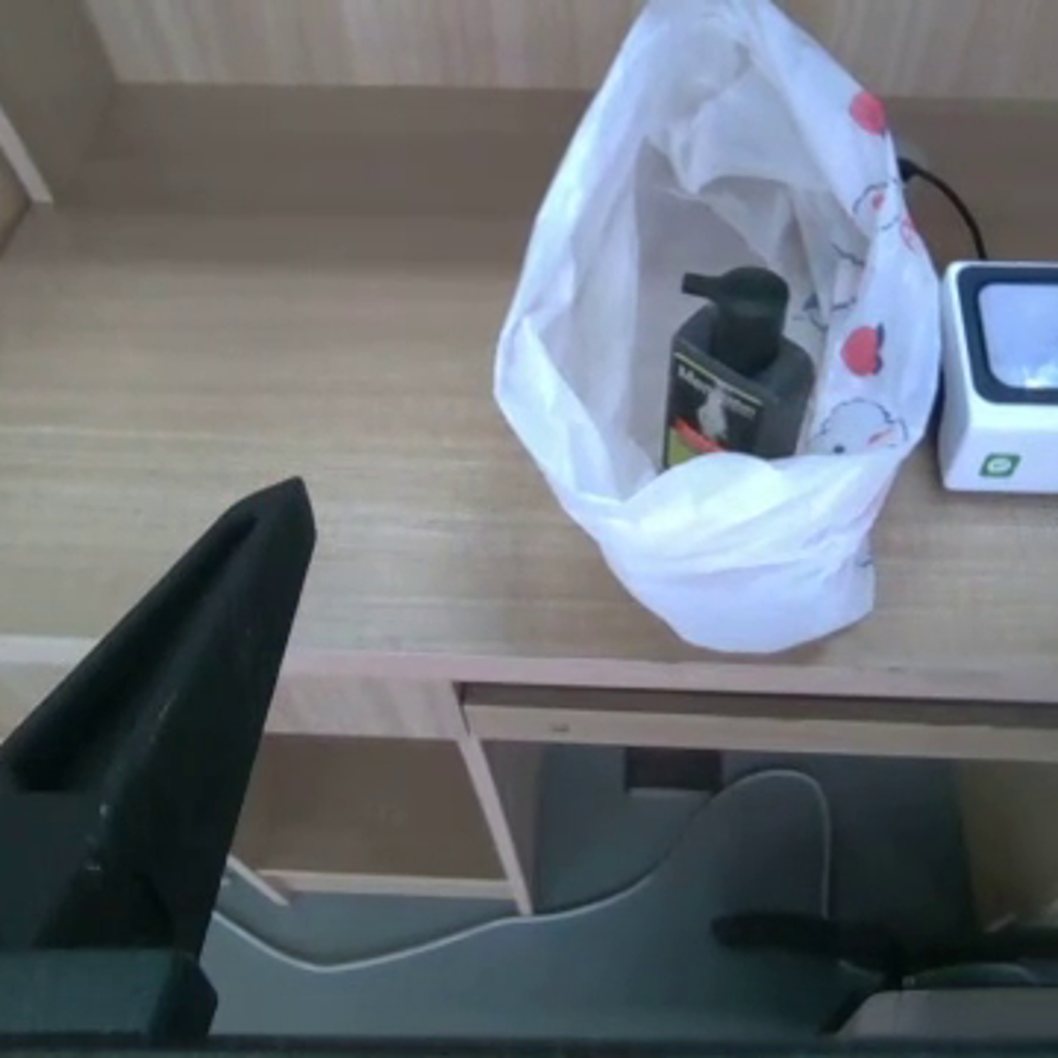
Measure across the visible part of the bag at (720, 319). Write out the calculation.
True size ≈ 20.9 cm
Edges: (526, 262), (934, 382)
Size in the image = sqrt((934 - 526)^2 + (382 - 262)^2) = 425 px
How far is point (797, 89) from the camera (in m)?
0.52
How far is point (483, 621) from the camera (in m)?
0.47
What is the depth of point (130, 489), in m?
0.52
